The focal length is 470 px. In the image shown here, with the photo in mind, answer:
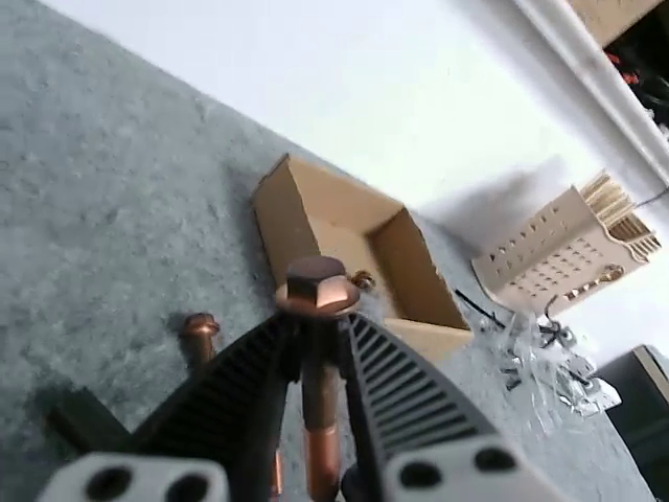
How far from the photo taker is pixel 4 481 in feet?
0.536

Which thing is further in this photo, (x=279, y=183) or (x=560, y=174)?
(x=560, y=174)

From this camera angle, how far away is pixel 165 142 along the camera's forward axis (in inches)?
14.05

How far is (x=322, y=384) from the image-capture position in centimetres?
12.4

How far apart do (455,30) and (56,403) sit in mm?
445

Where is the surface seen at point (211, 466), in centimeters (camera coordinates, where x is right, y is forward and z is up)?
(-1.9, 7.3, -3.3)

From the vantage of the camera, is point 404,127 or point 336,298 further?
point 404,127

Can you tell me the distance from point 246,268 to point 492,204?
0.438 metres

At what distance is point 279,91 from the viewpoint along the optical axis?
463 millimetres

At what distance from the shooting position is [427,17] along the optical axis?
44.0 centimetres

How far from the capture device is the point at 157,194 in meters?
0.314

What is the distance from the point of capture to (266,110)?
0.475 metres

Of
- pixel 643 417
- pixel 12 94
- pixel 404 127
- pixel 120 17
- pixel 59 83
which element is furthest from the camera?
pixel 643 417

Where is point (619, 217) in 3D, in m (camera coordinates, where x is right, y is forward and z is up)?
(0.357, 0.592, 0.044)

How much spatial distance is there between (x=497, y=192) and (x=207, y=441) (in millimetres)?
615

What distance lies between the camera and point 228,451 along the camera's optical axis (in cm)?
8.2

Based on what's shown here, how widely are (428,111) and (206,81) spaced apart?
23.5 cm

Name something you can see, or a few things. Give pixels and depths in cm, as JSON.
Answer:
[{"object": "copper bolt", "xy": [318, 414], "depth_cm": 12.8}, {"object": "pale slotted holder", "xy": [554, 257], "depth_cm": 57.1}]
